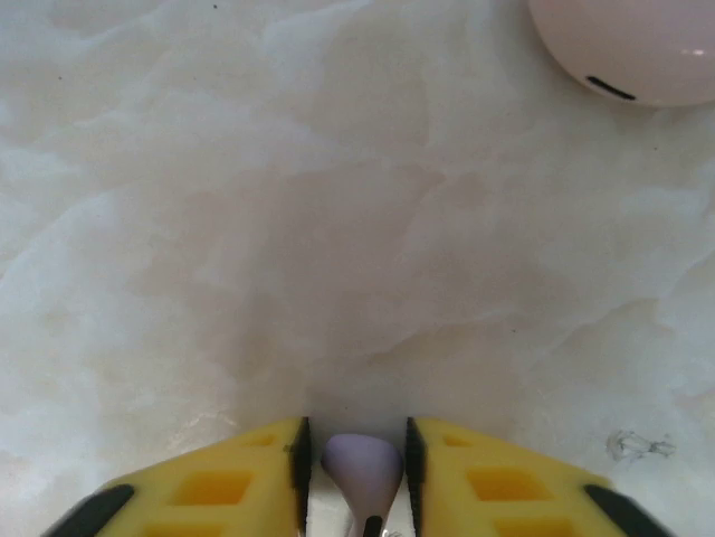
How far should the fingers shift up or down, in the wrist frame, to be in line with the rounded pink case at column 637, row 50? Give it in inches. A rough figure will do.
up: 3 inches
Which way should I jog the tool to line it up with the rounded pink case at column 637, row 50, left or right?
right
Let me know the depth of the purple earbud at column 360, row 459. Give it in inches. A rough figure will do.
4 inches
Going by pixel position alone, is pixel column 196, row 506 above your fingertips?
no
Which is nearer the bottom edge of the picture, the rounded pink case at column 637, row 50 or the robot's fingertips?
the robot's fingertips
